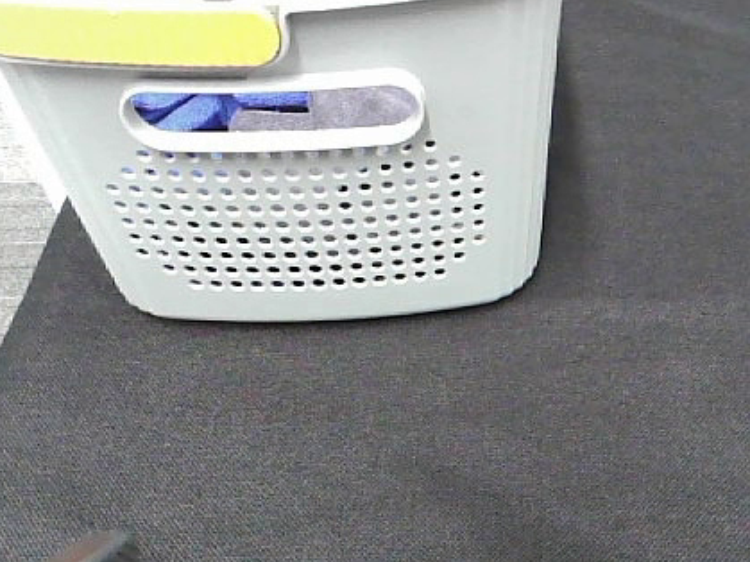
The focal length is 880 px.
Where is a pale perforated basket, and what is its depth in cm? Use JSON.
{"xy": [317, 222], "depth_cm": 41.0}
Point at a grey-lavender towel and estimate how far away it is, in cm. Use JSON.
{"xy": [346, 106], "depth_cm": 36.6}
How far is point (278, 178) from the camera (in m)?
0.387
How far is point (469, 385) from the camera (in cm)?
44.1
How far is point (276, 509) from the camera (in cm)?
39.9
